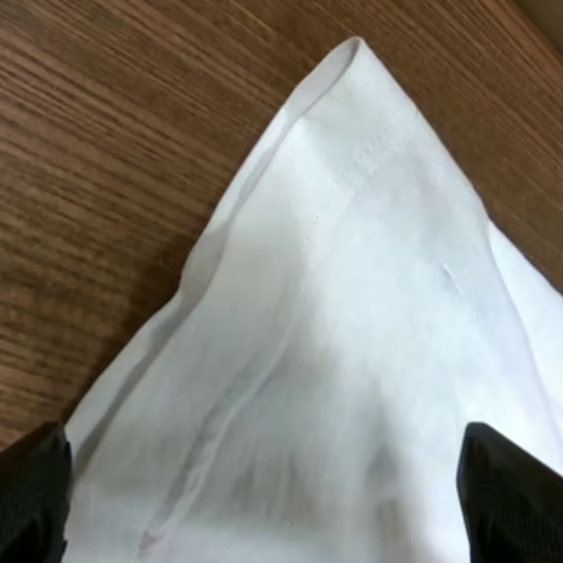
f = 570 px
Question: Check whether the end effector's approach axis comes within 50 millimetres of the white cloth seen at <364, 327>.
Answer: Yes

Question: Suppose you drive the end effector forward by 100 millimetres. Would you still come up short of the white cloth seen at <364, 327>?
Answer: No

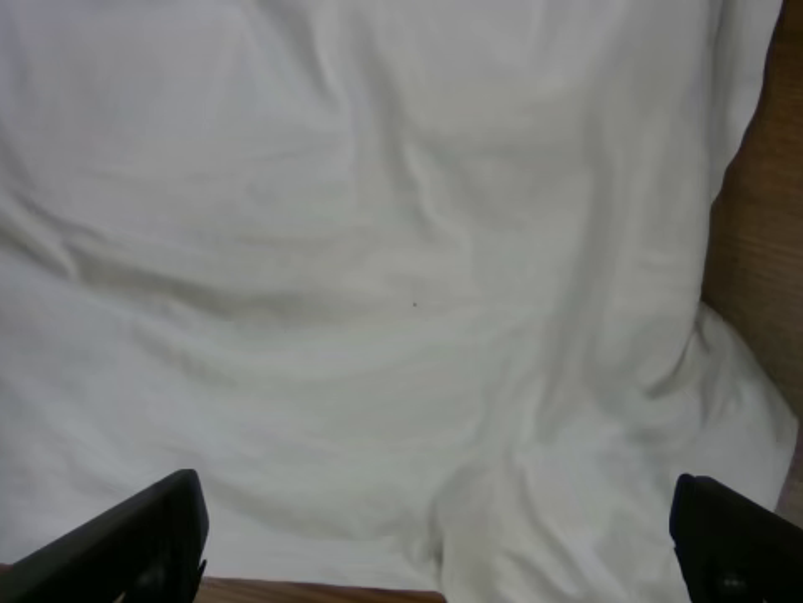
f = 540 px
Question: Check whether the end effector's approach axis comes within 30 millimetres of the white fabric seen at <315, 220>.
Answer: No

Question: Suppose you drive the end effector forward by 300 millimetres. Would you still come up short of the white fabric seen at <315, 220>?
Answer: No

